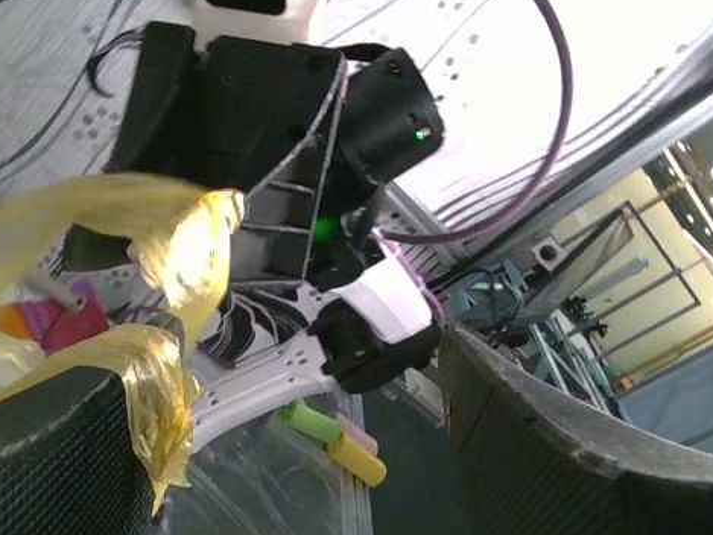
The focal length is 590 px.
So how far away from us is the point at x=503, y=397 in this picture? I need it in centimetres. Roughly 10.0 centimetres from the viewpoint.
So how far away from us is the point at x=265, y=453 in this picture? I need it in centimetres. Roughly 100.3 centimetres from the viewpoint.
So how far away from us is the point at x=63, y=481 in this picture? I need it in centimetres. Roughly 7.8 centimetres from the viewpoint.
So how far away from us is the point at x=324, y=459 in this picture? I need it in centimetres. Roughly 113.6 centimetres from the viewpoint.
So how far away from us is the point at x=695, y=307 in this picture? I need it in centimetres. Roughly 500.4 centimetres from the viewpoint.
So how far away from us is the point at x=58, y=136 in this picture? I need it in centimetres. Roughly 79.5 centimetres from the viewpoint.
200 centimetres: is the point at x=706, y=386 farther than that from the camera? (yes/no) Yes
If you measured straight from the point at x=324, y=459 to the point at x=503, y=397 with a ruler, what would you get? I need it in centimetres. That's roughly 109.7 centimetres.
